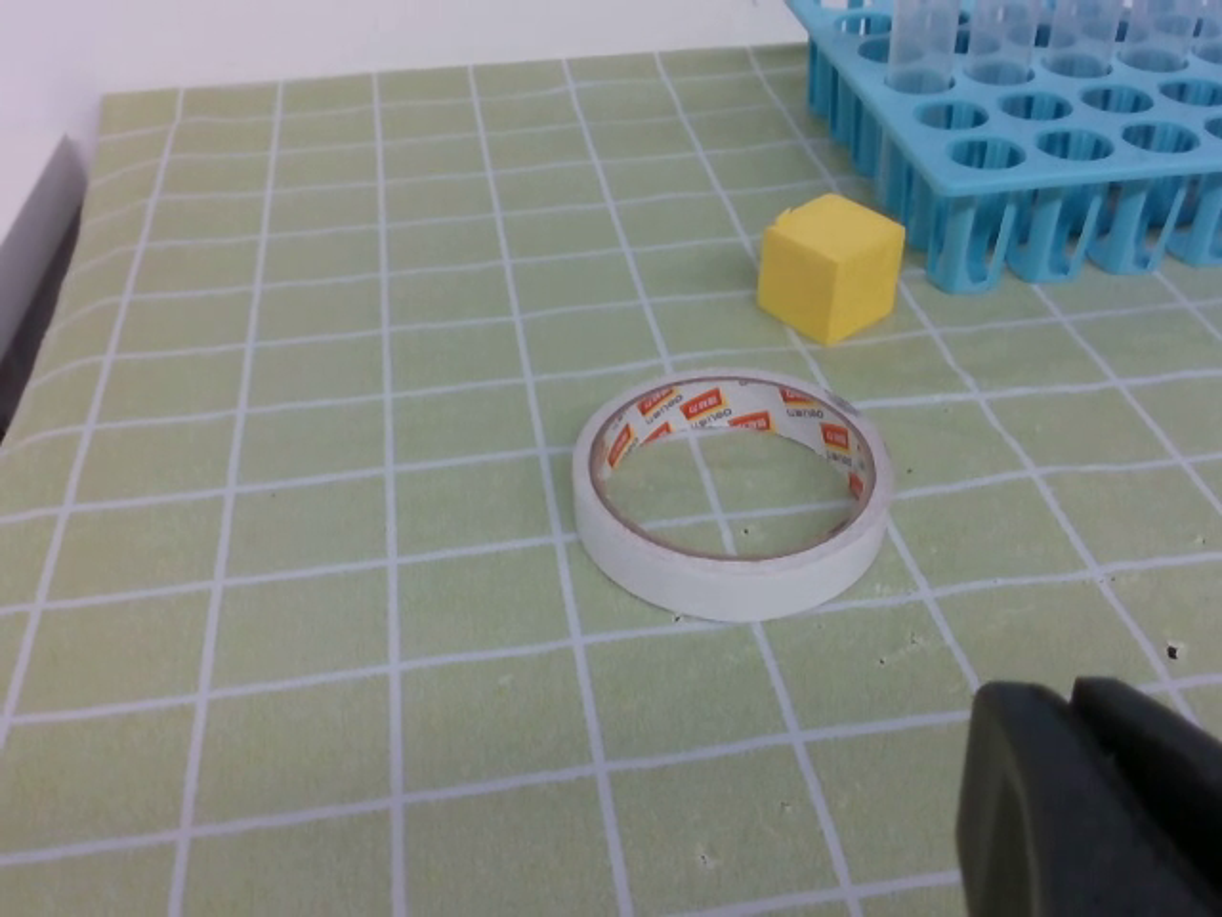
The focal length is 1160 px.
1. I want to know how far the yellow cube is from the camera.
about 39.4 centimeters
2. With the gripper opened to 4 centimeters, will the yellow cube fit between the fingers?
no
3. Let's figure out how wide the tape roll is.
about 8.9 centimeters
